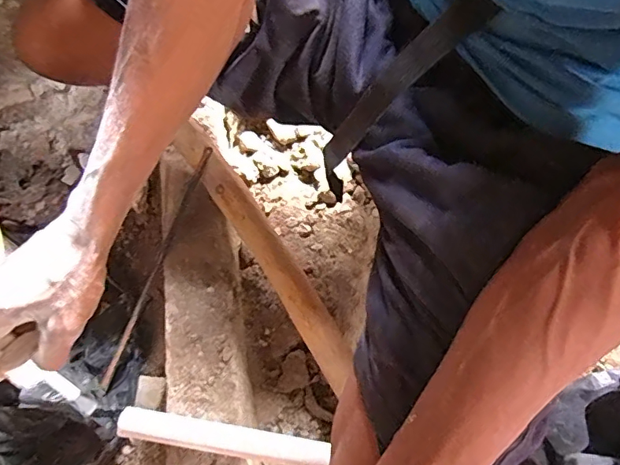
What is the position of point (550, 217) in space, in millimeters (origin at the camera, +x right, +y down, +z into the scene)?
(151, -9, 302)

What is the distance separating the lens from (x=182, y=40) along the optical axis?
359mm

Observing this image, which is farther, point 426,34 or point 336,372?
point 336,372

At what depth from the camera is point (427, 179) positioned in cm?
35.3

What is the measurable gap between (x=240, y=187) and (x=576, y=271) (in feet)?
1.222

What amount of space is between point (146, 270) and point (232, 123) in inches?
8.94

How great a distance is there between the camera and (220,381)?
514 millimetres

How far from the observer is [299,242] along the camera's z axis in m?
0.612

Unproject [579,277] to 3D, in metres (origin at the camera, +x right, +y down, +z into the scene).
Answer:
(0.154, 0.026, 0.275)

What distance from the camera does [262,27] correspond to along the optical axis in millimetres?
421

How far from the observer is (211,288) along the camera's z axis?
554 mm

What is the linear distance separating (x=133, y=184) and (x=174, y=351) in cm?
21.4

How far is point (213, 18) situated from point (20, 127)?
0.515 meters

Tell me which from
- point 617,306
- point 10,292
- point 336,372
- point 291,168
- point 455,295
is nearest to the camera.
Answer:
point 617,306

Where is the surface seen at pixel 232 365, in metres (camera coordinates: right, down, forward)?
(-0.081, 0.139, 0.521)

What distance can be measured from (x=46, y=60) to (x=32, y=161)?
0.270 metres

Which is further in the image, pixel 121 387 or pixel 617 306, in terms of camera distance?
pixel 121 387

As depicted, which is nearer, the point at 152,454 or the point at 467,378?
the point at 467,378

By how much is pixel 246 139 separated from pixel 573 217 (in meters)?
0.472

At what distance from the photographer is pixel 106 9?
489 millimetres

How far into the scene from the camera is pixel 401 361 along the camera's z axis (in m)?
0.345

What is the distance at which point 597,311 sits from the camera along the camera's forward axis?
27.1cm

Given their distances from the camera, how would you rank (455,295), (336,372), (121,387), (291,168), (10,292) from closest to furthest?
(455,295) < (10,292) < (336,372) < (121,387) < (291,168)
